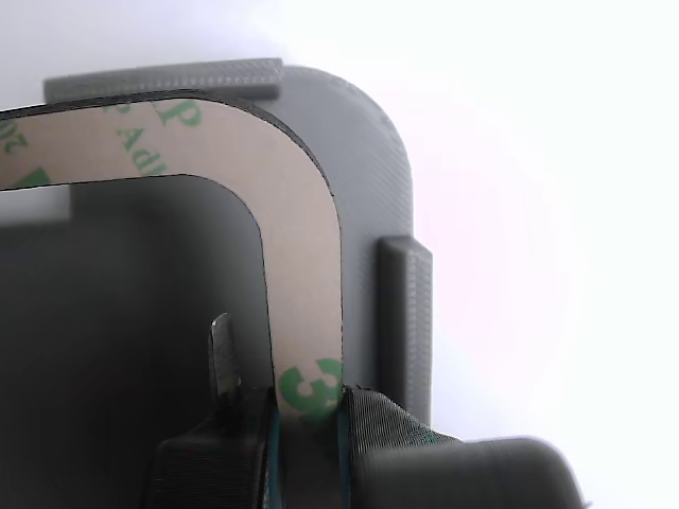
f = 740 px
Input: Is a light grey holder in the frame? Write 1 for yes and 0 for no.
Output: 1
